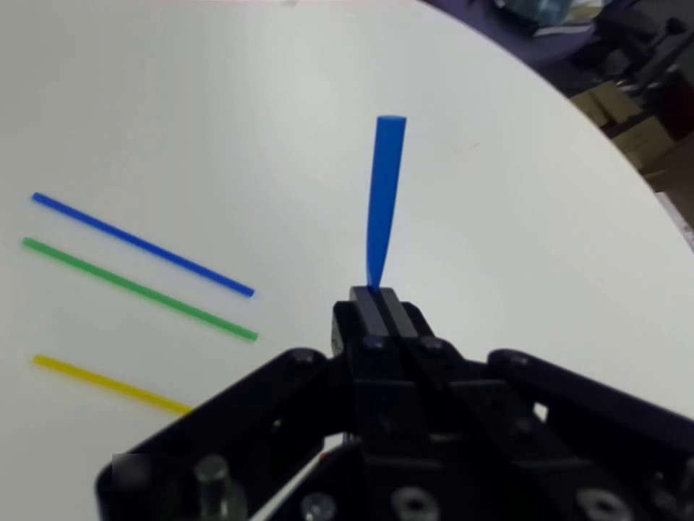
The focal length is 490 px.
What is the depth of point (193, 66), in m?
0.645
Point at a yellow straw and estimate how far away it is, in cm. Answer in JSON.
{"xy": [43, 360], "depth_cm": 44.4}
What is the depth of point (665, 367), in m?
0.602
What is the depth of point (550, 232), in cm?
65.9
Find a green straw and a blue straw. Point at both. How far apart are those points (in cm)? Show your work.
Green straw: at (31, 243), depth ≈ 48.9 cm
Blue straw: at (43, 200), depth ≈ 51.2 cm
Offset across the image ≈ 4.6 cm
Depth offset = 51.2 − 48.9 = 2.3 cm
Distance = √(offset across the image² + depth offset²) = √(4.6² + 2.3²) = 5.1 cm
